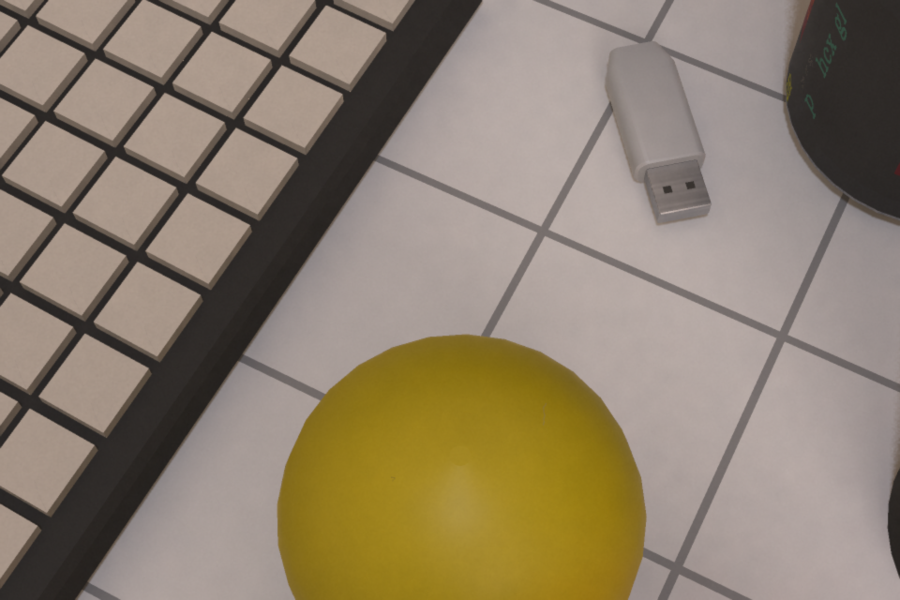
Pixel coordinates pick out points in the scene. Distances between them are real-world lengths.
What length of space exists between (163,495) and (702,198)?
13.4 centimetres

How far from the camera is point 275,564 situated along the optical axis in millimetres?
297

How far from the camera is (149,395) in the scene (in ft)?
0.98

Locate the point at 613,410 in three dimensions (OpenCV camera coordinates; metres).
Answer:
(0.035, 0.023, 0.310)

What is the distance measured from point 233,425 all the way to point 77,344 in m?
0.04

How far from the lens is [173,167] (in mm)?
318

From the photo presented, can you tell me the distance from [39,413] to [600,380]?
0.12m

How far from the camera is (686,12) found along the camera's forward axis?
13.97 inches

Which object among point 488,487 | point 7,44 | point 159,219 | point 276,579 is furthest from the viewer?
point 7,44

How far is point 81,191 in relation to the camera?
319mm

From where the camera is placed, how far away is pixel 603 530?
243 mm

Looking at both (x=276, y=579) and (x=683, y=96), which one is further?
(x=683, y=96)

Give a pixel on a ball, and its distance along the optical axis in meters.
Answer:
[461,482], 0.234 meters

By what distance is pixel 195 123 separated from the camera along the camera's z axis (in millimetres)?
323

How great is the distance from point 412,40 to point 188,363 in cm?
9.2

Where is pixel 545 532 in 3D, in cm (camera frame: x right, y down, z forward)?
(1.5, 3.8, 23.6)

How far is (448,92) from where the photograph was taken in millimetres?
346

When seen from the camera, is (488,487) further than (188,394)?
No
